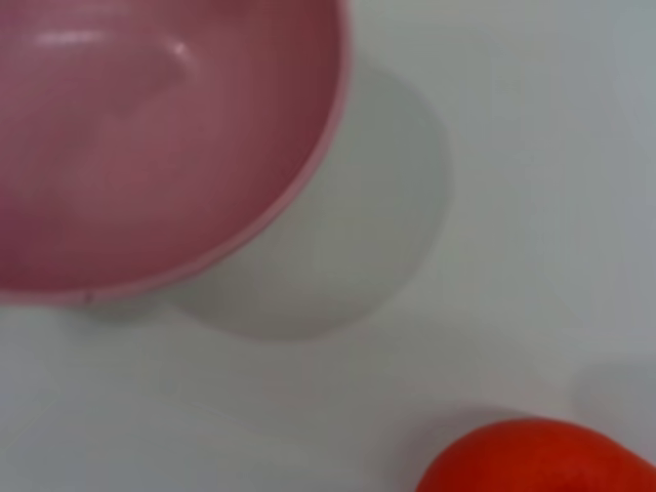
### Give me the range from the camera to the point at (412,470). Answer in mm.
211 mm

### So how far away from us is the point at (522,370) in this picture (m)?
0.223 m

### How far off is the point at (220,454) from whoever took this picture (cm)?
22.1 cm

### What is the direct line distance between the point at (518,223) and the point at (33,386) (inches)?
8.0 in

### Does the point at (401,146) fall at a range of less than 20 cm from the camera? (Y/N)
N

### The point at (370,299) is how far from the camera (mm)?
246 mm

